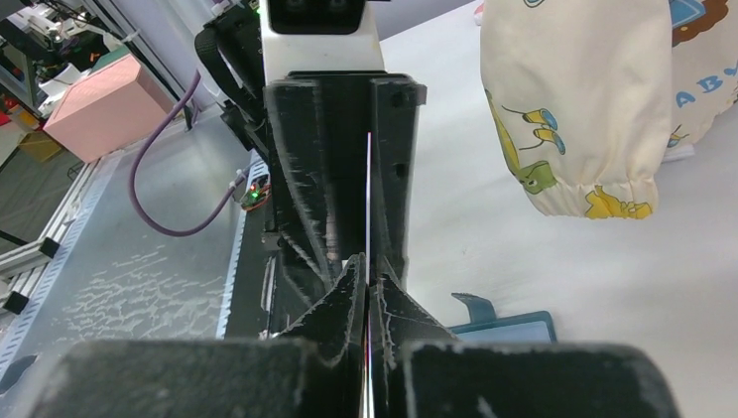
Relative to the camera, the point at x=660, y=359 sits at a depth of 0.283 meters.
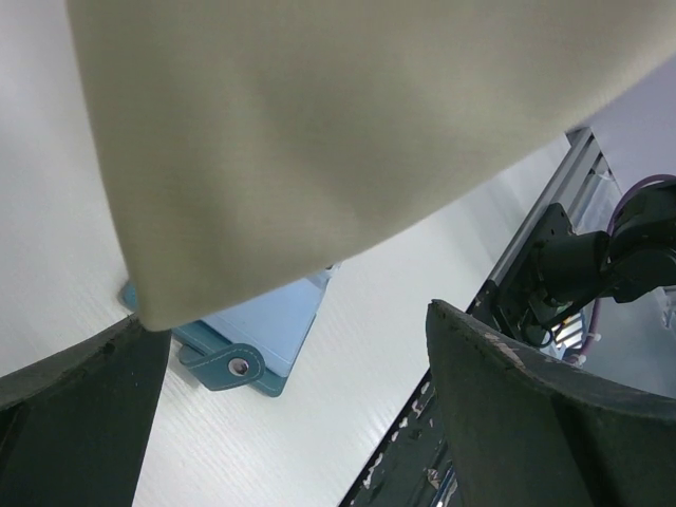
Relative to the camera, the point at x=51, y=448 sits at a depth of 0.074 meters.
